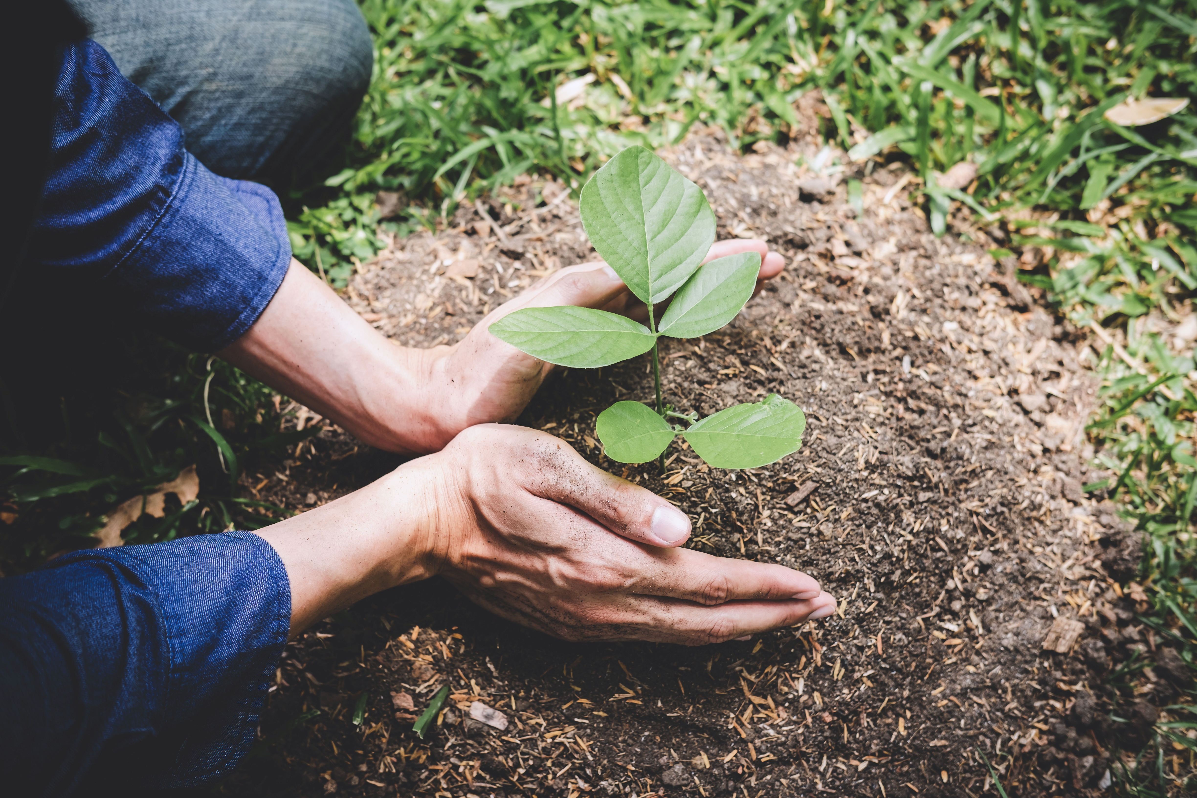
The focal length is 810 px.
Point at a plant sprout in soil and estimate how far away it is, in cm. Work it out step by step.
Position in the image: (656, 274)
Edges: (606, 164), (714, 466)
Size in the image = sqrt((714 - 606)**2 + (466 - 164)**2) = 321 px
Real size ~ 14.5 cm
Depth = focal length * real size / size in the image = 810 * 14.5 / 321 = 36.6 cm
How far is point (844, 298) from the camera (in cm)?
50.4
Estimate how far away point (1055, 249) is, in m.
0.563
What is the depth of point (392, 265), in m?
0.554
